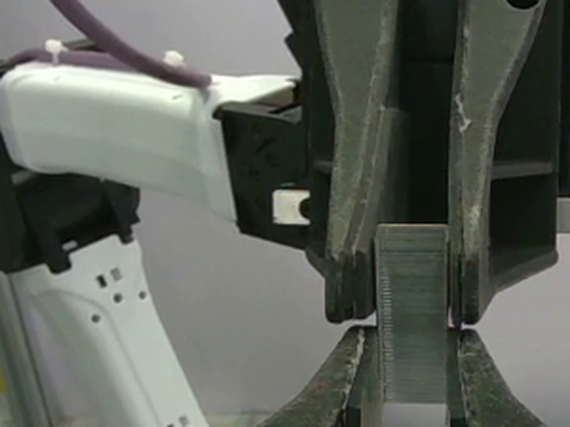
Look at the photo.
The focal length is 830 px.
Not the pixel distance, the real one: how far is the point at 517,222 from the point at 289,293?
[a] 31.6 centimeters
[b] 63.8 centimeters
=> [b] 63.8 centimeters
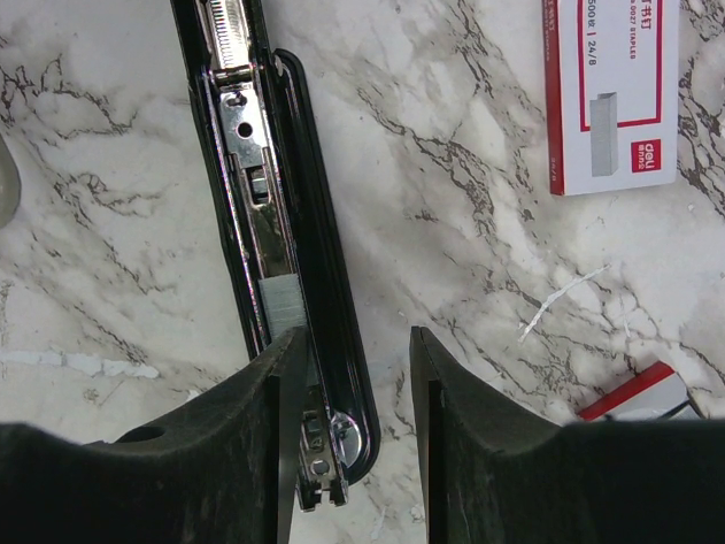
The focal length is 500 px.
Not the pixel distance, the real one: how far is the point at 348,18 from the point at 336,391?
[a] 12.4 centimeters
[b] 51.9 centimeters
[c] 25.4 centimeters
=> [a] 12.4 centimeters
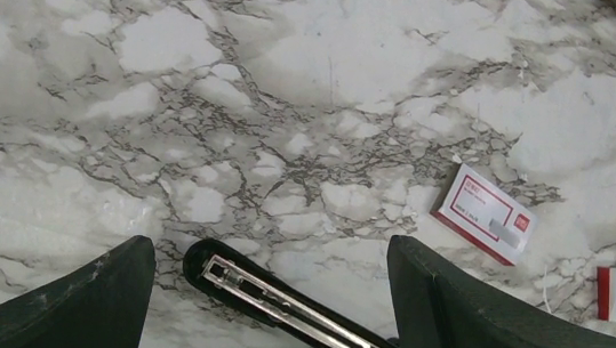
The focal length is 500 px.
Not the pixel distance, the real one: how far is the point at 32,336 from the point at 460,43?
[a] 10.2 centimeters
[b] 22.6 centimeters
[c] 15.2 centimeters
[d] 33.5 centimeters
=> [d] 33.5 centimeters
